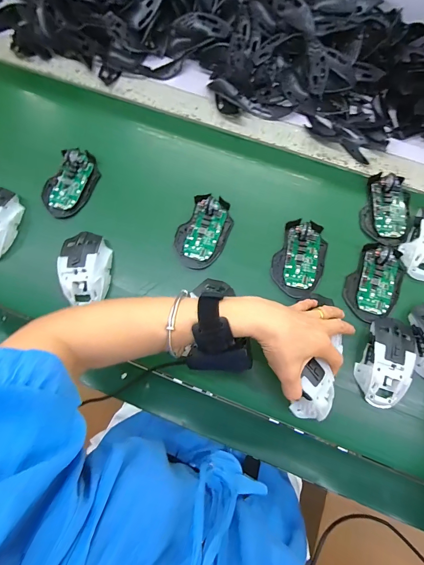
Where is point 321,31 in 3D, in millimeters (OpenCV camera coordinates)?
(180, -410, 496)

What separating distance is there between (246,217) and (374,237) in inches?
7.72

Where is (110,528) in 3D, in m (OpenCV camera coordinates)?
(-0.063, 0.156, 0.192)

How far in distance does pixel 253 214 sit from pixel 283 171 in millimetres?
92

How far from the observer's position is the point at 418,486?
0.356 meters

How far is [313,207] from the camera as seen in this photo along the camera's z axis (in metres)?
0.475

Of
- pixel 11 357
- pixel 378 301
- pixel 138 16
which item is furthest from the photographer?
pixel 138 16

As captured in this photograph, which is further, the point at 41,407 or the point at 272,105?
the point at 272,105

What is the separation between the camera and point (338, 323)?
0.352 metres

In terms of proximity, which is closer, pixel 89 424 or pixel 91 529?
pixel 91 529

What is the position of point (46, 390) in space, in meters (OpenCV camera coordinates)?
(-0.124, 0.082, 0.235)

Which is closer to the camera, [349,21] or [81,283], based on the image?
[81,283]

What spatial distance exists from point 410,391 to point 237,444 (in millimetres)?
243

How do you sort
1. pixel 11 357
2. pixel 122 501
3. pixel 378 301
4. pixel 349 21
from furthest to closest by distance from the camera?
pixel 349 21 → pixel 378 301 → pixel 11 357 → pixel 122 501

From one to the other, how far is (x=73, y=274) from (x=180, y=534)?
1.117 ft

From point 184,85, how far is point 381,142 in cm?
35.3

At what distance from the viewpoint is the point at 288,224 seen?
1.480 feet

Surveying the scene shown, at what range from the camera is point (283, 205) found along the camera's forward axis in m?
0.477

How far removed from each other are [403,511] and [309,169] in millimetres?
492

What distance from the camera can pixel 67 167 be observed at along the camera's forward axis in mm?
499

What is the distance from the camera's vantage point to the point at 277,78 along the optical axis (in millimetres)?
536

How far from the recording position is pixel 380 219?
17.70 inches

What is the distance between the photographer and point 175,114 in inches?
21.15
